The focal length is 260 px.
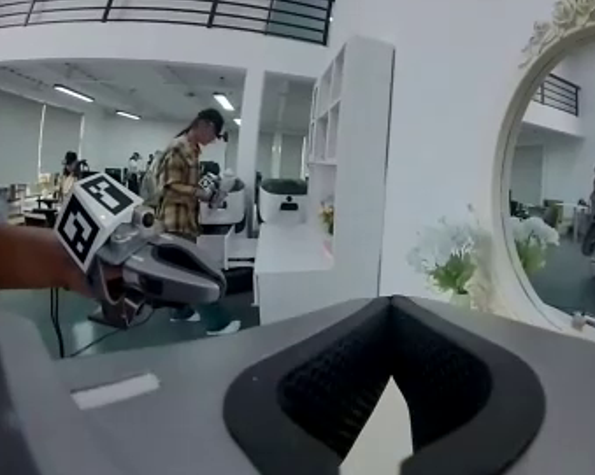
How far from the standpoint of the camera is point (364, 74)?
1.046 m

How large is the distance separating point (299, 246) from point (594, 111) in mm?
1645

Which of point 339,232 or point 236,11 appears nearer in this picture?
point 339,232

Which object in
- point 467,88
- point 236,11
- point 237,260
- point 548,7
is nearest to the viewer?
point 548,7

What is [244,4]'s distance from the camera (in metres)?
2.754

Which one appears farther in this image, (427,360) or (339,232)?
(339,232)

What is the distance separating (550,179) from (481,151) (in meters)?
0.218

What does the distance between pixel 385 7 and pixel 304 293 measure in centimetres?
166.3

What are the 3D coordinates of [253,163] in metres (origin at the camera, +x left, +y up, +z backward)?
(0.535, 0.833, -3.139)

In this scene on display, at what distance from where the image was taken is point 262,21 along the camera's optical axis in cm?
285.9

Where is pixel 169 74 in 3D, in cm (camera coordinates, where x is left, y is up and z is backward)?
(188.8, 203.5, -324.7)

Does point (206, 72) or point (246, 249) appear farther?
point (206, 72)

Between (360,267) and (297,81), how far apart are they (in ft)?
9.474

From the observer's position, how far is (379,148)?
1.150 metres

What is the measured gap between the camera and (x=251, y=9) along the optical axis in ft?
9.163

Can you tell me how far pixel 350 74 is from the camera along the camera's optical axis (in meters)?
1.045

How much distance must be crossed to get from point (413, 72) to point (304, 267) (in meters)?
1.074

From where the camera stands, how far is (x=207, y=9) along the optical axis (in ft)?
9.027

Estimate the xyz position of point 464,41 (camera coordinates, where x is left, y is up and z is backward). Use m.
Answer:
(-0.485, 0.601, -0.554)

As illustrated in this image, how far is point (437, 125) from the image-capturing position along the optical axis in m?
0.752

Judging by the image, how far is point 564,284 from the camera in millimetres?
382

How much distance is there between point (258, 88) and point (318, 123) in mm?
1637

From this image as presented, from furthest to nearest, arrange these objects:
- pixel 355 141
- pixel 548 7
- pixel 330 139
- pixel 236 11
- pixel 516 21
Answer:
pixel 236 11 → pixel 330 139 → pixel 355 141 → pixel 516 21 → pixel 548 7
